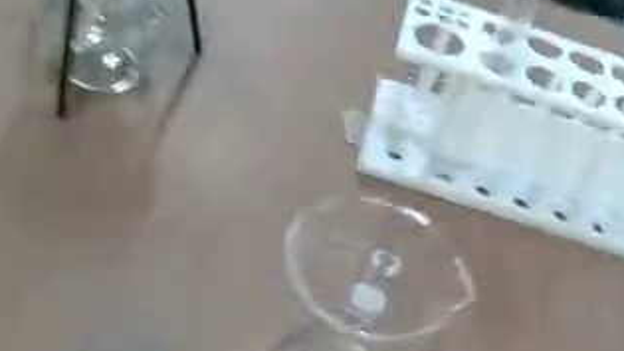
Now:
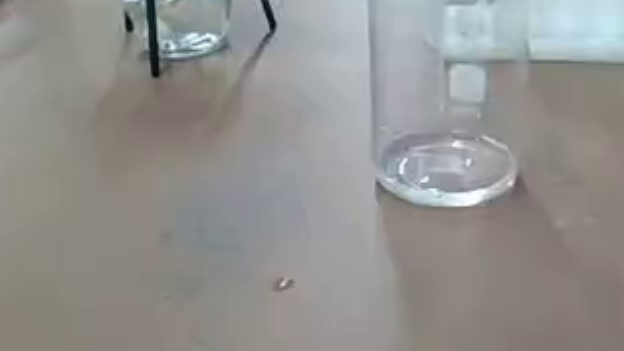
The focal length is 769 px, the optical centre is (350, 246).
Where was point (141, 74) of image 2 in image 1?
[46, 104]
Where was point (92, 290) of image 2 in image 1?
out of view
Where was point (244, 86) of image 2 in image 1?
[154, 163]
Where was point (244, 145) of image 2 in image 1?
[141, 278]
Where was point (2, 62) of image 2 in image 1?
out of view
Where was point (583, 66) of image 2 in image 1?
[488, 218]
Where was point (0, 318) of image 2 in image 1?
out of view
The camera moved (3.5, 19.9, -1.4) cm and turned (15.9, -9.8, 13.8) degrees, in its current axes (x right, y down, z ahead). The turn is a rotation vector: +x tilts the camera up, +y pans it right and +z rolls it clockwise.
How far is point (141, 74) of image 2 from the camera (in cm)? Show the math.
Match in image 1: (46, 104)
Lens distortion: small
Corrected for the turn = (46, 104) rotated by (-15.9, 9.8, -13.8) degrees = (191, 377)
Disparity in y = 377 - 74 = 303 px
Pixels from centre = 377 - 246 = 131 px
Depth = (focal length * move down - pixels from centre * move ahead) / disparity = (769 * 19.9 - 131 * (-1.4)) / 303 = (15303.1 - (-183.4)) / 303 = 15486.5 / 303 = 51.1 cm
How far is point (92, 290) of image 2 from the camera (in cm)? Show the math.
Match in image 1: out of view, so can't triangulate
Depth: about 30.3 cm
